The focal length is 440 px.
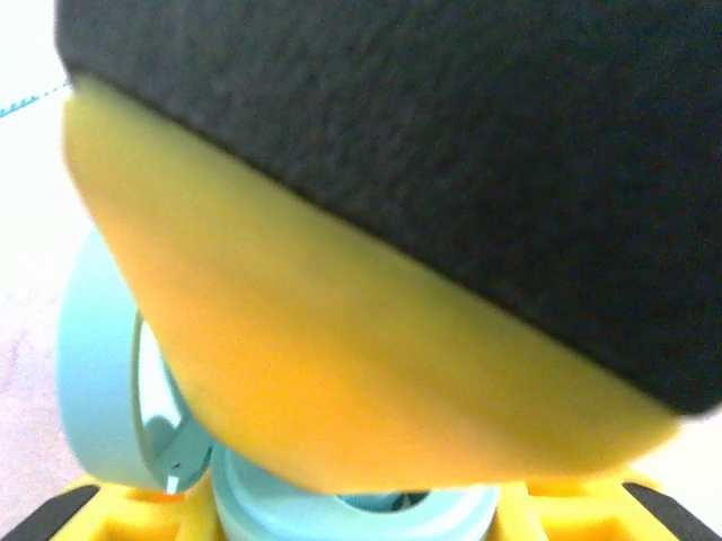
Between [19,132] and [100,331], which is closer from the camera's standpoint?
[100,331]

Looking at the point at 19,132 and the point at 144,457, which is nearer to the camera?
the point at 144,457

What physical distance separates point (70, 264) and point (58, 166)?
0.14 metres

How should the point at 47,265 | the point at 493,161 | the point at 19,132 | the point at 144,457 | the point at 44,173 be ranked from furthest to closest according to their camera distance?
the point at 19,132 → the point at 44,173 → the point at 47,265 → the point at 144,457 → the point at 493,161

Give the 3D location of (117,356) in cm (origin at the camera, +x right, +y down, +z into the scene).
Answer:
(-2.4, 0.9, 4.4)

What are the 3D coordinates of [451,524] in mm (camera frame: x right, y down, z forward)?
(11, 28, 49)

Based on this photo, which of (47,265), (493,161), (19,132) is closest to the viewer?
(493,161)

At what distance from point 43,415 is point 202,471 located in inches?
8.47

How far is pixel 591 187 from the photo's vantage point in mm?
24

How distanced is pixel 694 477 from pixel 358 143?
25.0 cm

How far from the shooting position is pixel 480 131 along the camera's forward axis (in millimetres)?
24

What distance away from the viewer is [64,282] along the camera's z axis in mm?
284

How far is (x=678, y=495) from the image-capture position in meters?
0.19

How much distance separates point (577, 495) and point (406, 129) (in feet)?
0.20

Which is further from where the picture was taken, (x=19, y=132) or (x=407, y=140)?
(x=19, y=132)

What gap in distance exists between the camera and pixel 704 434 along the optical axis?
210mm

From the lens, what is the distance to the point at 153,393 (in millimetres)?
61

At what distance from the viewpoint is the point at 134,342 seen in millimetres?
45

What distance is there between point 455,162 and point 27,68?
24.48 inches

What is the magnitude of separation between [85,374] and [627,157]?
0.05m

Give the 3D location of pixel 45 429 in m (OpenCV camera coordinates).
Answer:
(-0.152, 0.078, 0.215)

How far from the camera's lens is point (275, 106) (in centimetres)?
2.6

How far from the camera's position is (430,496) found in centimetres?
5.2
